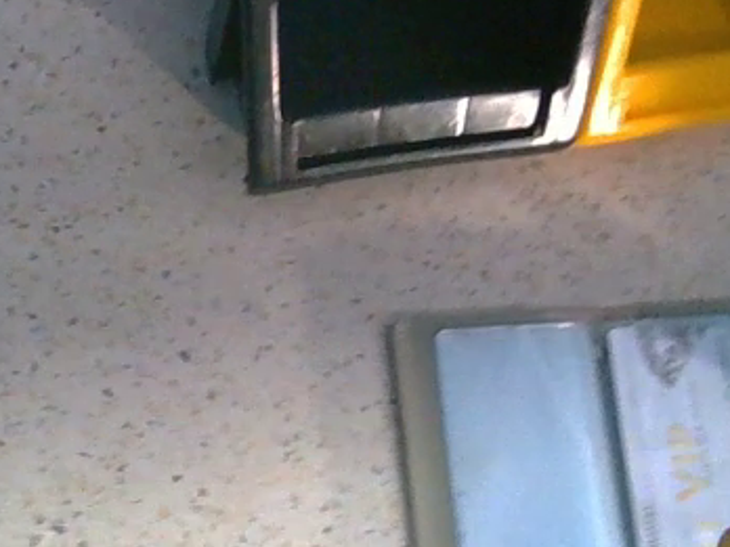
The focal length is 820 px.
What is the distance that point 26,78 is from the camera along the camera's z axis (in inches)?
10.95

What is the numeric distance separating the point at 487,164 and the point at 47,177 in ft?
0.538

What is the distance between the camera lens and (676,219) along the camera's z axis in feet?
1.115

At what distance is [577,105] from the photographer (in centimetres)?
28.9

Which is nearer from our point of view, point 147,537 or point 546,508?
point 147,537

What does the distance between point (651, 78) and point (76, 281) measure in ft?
0.691

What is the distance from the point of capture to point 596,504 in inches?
11.54

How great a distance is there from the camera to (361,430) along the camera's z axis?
28.2 cm

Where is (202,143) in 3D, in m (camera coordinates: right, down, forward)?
(-0.059, -0.047, 0.291)

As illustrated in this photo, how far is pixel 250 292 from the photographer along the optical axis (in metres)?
0.283

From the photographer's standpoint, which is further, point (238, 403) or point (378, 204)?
point (378, 204)

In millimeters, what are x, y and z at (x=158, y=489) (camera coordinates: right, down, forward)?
(-67, 70, 258)

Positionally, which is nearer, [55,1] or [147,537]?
[147,537]

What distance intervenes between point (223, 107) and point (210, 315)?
78 mm

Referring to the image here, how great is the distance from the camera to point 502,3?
1.017 feet

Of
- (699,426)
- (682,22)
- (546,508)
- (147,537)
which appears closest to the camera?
(147,537)

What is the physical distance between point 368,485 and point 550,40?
0.164 m

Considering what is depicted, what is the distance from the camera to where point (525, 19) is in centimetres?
29.9

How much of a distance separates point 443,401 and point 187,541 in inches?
3.87

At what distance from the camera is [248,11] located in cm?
22.6

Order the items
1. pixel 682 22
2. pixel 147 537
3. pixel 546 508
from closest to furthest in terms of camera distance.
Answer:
1. pixel 147 537
2. pixel 546 508
3. pixel 682 22

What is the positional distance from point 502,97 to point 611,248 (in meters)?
0.087

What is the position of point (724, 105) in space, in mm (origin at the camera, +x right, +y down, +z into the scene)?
(133, -63, 316)
